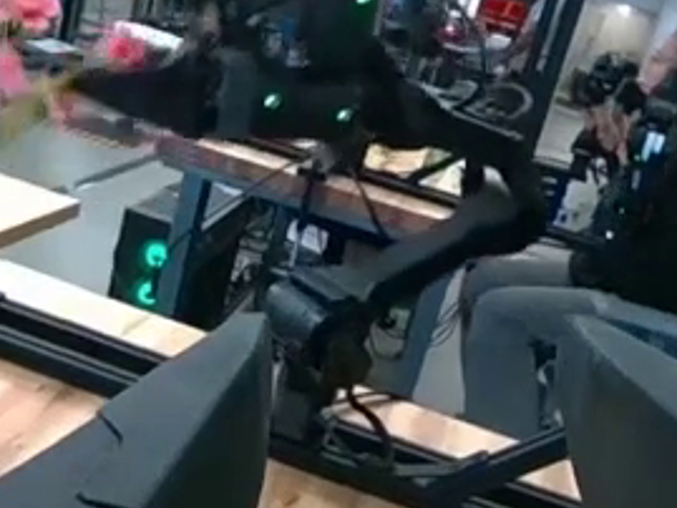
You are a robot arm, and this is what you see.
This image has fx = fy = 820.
Seen from the camera, the spot at pixel (174, 66) lies at a depth of 48.4 cm.
Taking depth into account, the spot at pixel (11, 189) and the spot at pixel (333, 270) are 66.3 cm apart.
Judging by eye, the spot at pixel (391, 426) is 79.8 cm from the camera.
Between the spot at pixel (247, 421) and the spot at pixel (351, 89), the distance is 49.8 cm.
